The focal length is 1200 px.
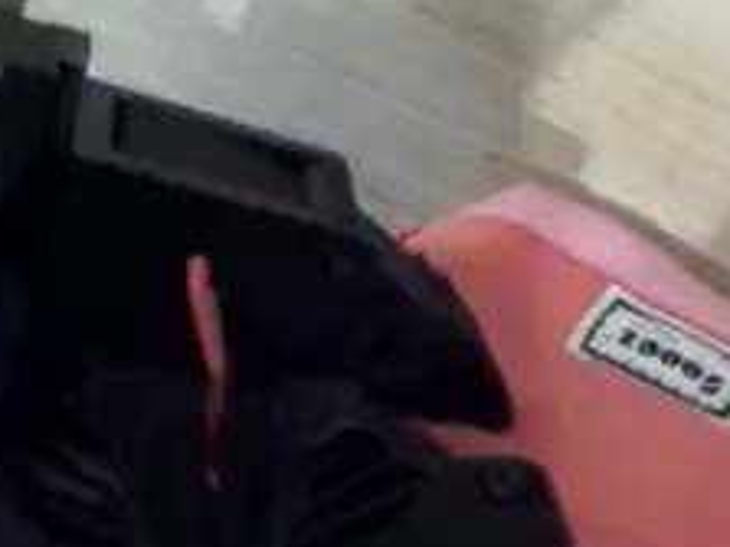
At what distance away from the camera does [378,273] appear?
7.82 inches

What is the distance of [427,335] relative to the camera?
21.2 cm

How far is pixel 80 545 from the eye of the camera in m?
0.155

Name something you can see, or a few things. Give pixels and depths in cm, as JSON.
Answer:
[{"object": "small white label", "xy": [669, 355], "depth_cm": 26.2}]

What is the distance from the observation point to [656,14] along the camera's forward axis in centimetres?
28.9

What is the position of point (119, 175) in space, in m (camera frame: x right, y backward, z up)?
(-0.037, -0.176, 0.015)

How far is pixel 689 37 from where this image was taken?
288 mm

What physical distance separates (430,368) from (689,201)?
10.5 centimetres

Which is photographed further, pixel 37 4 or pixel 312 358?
pixel 37 4

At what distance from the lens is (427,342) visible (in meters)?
0.213

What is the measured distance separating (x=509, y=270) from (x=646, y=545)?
0.066 meters

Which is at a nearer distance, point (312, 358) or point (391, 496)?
point (391, 496)

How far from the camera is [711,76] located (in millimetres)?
288

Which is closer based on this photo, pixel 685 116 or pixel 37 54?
pixel 37 54

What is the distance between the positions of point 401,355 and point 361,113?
0.117m

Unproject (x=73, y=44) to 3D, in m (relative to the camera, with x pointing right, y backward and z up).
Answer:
(-0.052, -0.208, 0.041)

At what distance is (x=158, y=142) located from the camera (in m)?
0.191

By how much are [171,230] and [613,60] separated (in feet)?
0.484
